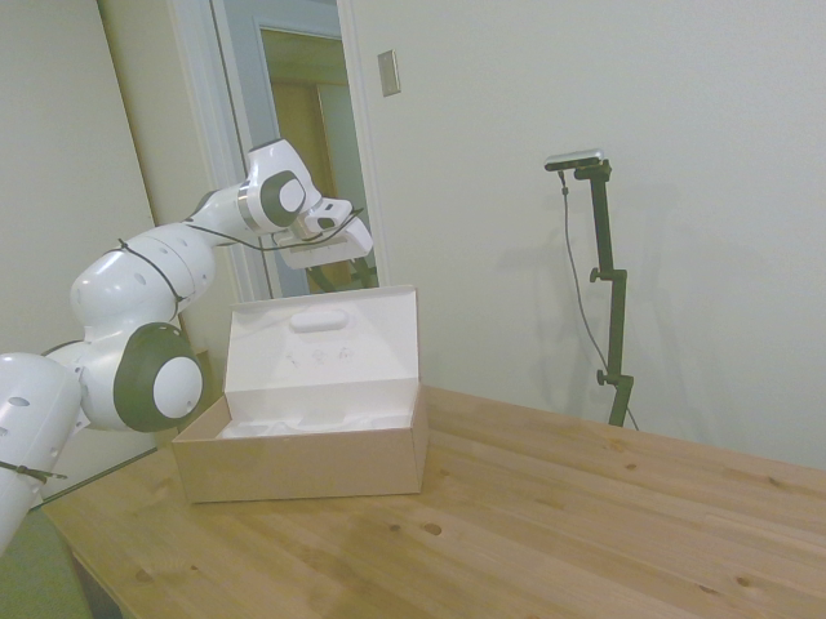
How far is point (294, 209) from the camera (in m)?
0.855
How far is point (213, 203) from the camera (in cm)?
86.2
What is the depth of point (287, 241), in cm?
100.8
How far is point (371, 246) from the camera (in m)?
0.972
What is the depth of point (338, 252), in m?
0.987
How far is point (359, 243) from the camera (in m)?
0.953
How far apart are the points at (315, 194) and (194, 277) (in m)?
0.350
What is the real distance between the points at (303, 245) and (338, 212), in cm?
11.9
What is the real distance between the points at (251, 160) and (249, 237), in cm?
13.1
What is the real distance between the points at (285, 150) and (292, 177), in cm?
5.8
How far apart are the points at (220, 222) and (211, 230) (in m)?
0.020
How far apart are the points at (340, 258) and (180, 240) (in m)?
0.385
